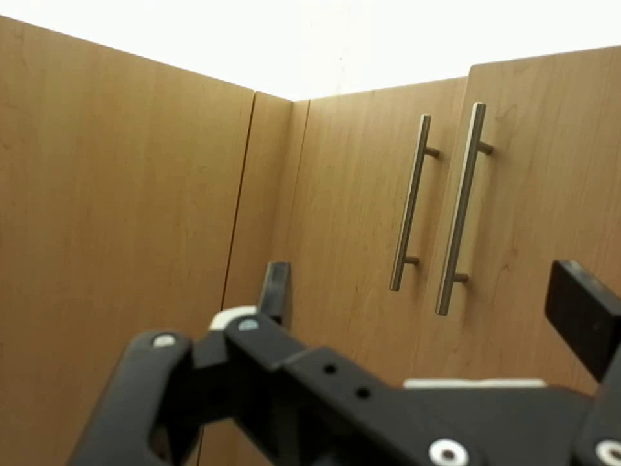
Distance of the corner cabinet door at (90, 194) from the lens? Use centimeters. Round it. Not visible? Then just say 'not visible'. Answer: approx. 71 cm
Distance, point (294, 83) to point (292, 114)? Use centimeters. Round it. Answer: approx. 44 cm
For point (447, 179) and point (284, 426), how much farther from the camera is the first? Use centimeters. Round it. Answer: approx. 45 cm
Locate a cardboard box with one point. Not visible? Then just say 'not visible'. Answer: not visible
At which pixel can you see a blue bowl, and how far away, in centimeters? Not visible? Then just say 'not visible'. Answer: not visible
